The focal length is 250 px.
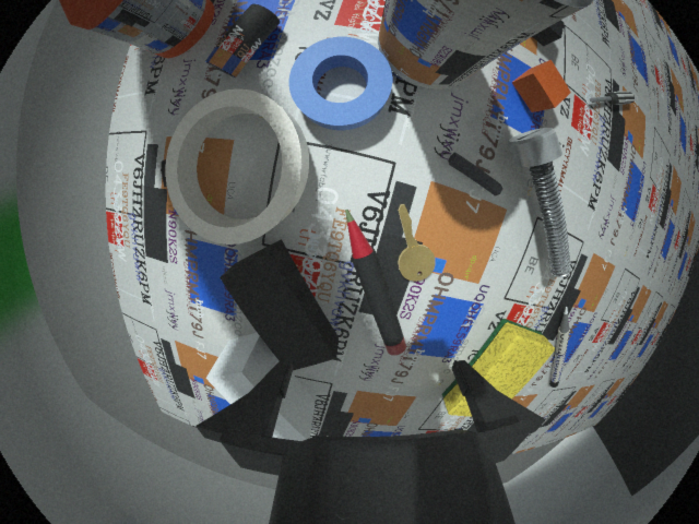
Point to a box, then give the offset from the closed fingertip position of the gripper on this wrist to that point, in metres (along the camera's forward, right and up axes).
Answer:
(282, 307), offset (0.056, -0.056, 0.017)

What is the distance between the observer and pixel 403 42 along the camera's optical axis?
3.29 inches

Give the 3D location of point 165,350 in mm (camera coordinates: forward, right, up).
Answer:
(221, -216, -104)

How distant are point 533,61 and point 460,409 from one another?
32.1cm

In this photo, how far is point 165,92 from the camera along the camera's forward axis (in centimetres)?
12.4

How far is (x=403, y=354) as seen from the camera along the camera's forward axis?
0.207m

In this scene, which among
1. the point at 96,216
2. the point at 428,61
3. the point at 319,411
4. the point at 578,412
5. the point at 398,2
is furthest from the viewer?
the point at 96,216

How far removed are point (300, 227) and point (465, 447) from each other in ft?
0.505

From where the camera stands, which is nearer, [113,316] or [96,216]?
[96,216]

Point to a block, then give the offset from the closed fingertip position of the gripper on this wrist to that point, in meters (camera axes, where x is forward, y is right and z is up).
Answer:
(248,370), offset (0.058, -0.086, -0.033)

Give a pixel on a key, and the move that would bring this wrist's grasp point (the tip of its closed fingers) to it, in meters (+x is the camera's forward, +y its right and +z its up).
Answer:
(414,252), offset (0.065, 0.034, 0.053)

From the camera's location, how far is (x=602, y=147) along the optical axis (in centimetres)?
12.7

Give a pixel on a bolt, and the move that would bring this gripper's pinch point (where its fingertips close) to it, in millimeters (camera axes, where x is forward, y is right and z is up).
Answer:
(545, 190), offset (25, 123, 96)

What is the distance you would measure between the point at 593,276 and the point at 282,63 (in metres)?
0.349

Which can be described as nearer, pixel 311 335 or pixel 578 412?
pixel 311 335

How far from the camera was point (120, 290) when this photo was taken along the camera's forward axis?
0.193 metres

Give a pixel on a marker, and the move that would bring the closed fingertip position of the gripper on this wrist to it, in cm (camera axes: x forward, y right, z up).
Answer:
(375,288), offset (6.1, 0.6, 2.9)

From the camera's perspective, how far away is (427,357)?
0.208 meters

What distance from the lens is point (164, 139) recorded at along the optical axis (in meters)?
0.139

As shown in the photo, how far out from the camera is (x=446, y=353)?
20.7cm

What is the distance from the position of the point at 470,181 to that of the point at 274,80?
150 mm

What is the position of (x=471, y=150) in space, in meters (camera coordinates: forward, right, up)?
(0.143, 0.083, 0.076)
